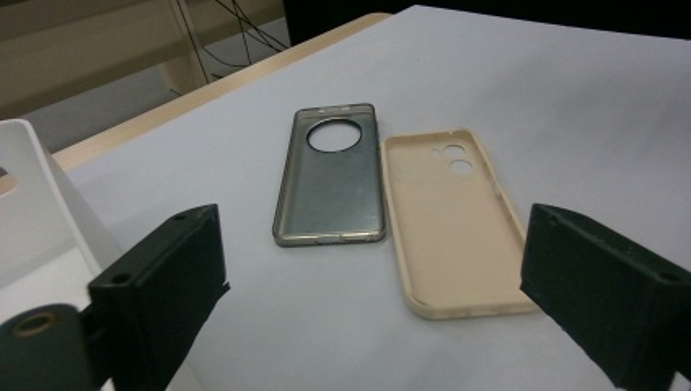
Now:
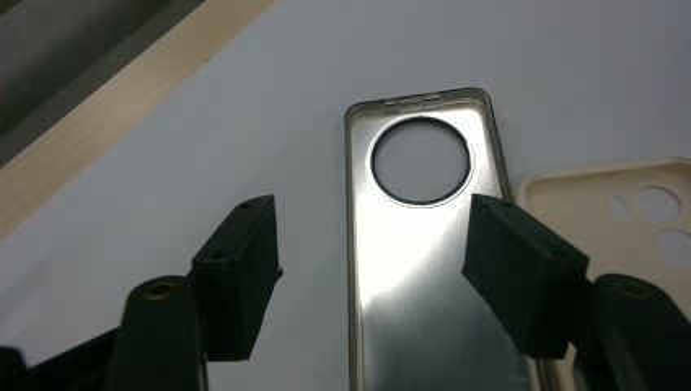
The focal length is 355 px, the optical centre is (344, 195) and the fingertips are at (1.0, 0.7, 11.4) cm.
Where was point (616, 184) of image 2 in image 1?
[435, 144]
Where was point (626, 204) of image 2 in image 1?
[440, 152]
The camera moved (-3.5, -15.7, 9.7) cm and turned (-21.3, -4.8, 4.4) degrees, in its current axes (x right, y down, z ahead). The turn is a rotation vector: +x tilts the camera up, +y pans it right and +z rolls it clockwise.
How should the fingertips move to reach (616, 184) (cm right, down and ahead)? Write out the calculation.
Match in image 1: (435, 144)
Lens distortion: small
Corrected for the turn = (435, 144) rotated by (21.3, 4.8, -4.4) degrees = (473, -19)
Shift in y = -19 - 184 = -203 px
Pixels from centre = -19 - 195 = -214 px
Depth = (focal length * move down - pixels from centre * move ahead) / shift = (355 * (-15.7) - (-214) * 9.7) / (-203) = (-5573.5 - (-2075.8)) / (-203) = -3497.7 / (-203) = 17.2 cm
Right of the camera = (x - centre x) * depth / focal length = (616 - 344) * 17.2 / 355 = 13.2 cm
Down from the camera = (y - centre y) * depth / focal length = (184 - 195) * 17.2 / 355 = -0.5 cm
Offset = (right, down, depth) - fingertips = (13.2, -0.5, 17.2) - (1.0, 0.7, 11.4) = (12.2, -1.2, 5.8) cm
Is that point where the fingertips would close? no
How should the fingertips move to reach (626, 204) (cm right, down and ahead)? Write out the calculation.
Match in image 1: (440, 152)
Lens distortion: small
Corrected for the turn = (440, 152) rotated by (21.3, 4.8, -4.4) degrees = (478, -9)
Shift in y = -9 - 204 = -213 px
Pixels from centre = -9 - 195 = -204 px
Depth = (focal length * move down - pixels from centre * move ahead) / shift = (355 * (-15.7) - (-204) * 9.7) / (-213) = (-5573.5 - (-1978.8)) / (-213) = -3594.7 / (-213) = 16.9 cm
Right of the camera: about 13.6 cm
Down from the camera: about 0.4 cm
Offset = (right, down, depth) - fingertips = (13.6, 0.4, 16.9) - (1.0, 0.7, 11.4) = (12.6, -0.3, 5.5) cm
Is that point where the fingertips would close? no
